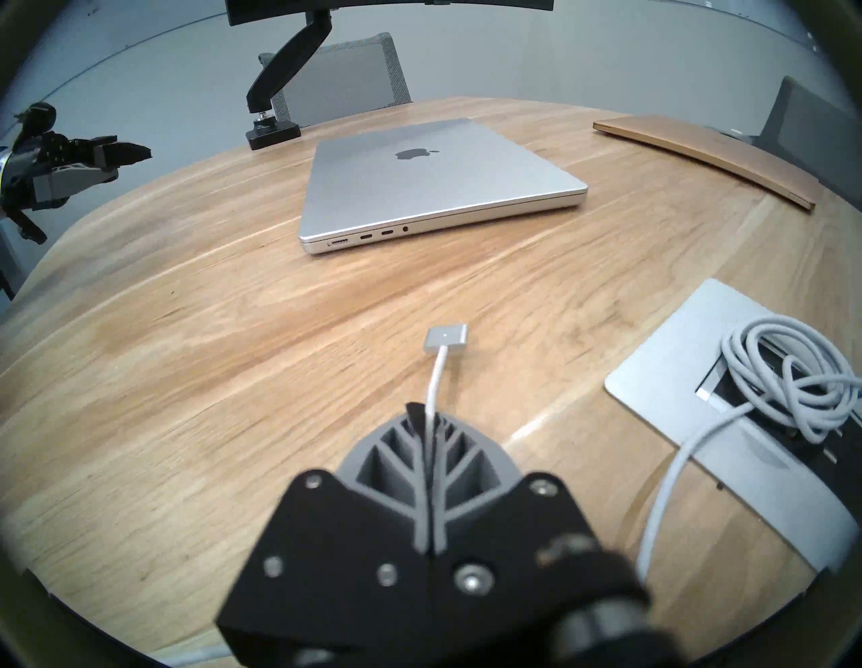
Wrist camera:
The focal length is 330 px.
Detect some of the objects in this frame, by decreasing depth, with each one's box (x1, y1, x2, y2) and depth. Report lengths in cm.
gray mesh chair: [272, 33, 411, 127]; 97.8 cm
black monitor arm: [246, 10, 332, 150]; 51.9 cm
silver laptop: [299, 119, 588, 254]; 27.4 cm

